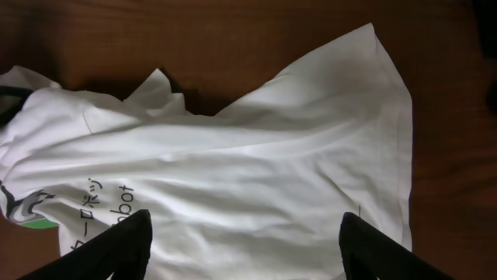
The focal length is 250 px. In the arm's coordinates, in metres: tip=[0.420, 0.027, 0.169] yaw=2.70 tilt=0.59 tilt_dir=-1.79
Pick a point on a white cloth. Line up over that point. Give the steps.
White cloth: at (247, 177)
Spot straight below the gripper: (271, 195)
Offset right in the picture ≈ -0.026 m
Offset up in the picture ≈ 0.020 m
Picture right, in the arm's axes = (cos(yaw), sin(yaw)) = (cos(2.70), sin(2.70)) = (-0.904, 0.427)
Picture up, in the arm's axes = (-sin(yaw), cos(yaw)) = (-0.427, -0.904)
Move = offset right × picture right + offset up × picture up = -0.026 × (-0.904, 0.427) + 0.020 × (-0.427, -0.904) = (0.015, -0.029) m
Target = tip + move = (0.420, 0.027) + (0.015, -0.029) = (0.435, -0.002) m
Length of the move = √(0.015² + (-0.029)²) = 0.033 m
Lined up to begin with (within 0.02 m)? 0.033 ≥ 0.02, so no
